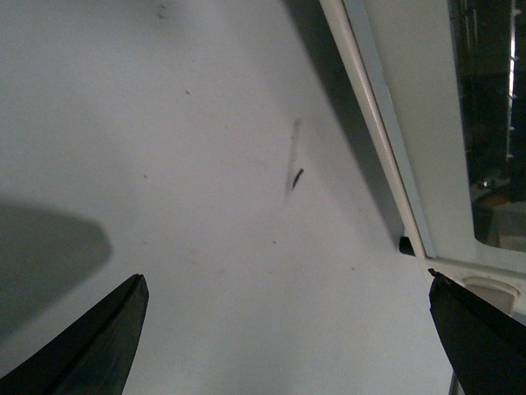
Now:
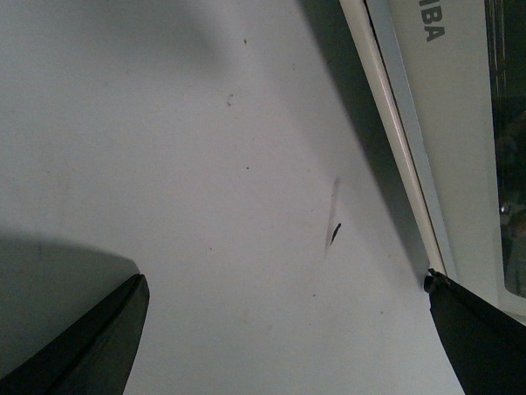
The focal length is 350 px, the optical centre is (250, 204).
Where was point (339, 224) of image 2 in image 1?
[301, 169]
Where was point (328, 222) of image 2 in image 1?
[288, 165]
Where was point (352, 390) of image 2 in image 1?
[322, 344]
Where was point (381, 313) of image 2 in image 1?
[352, 269]
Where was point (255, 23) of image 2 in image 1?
out of view
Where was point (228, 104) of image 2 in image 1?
[160, 16]
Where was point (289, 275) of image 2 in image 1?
[244, 217]
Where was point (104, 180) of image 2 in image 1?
[1, 80]
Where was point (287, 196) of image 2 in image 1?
[237, 130]
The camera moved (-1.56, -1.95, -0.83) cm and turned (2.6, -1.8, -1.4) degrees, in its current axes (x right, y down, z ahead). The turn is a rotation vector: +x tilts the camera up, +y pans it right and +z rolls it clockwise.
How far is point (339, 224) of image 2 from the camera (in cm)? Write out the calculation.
Same point in image 1: (301, 169)
Lens distortion: small
Without the rotation = (301, 169) rotated by (-2.6, 1.8, 1.4) degrees = (313, 186)
Shift in y = 186 - 224 = -38 px
Pixels from centre = 186 - 204 = -18 px
Depth = (focal length * move down - pixels from centre * move ahead) / shift = (350 * (-1.95) - (-18) * (-0.83)) / (-38) = (-682.5 - 14.94) / (-38) = -697.44 / (-38) = 18.4 cm
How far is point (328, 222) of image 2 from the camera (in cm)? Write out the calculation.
Same point in image 1: (288, 165)
Lens distortion: small
Without the rotation = (288, 165) rotated by (-2.6, 1.8, 1.4) degrees = (300, 182)
Shift in y = 182 - 222 = -40 px
Pixels from centre = 182 - 204 = -22 px
Depth = (focal length * move down - pixels from centre * move ahead) / shift = (350 * (-1.95) - (-22) * (-0.83)) / (-40) = (-682.5 - 18.26) / (-40) = -700.76 / (-40) = 17.5 cm
